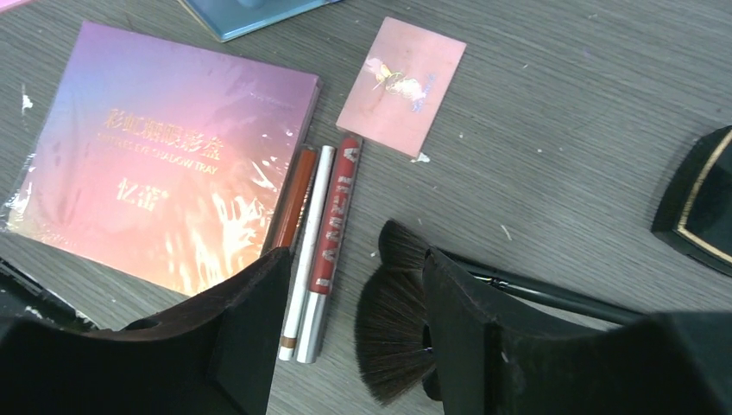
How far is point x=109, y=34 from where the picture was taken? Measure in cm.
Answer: 24.8 centimetres
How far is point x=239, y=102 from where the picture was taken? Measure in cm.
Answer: 23.0 centimetres
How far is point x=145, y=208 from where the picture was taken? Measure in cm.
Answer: 23.0 centimetres
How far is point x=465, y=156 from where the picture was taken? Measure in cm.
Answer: 21.9 centimetres
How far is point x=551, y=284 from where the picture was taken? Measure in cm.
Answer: 20.5 centimetres
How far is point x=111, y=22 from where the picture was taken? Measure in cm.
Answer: 26.1 centimetres
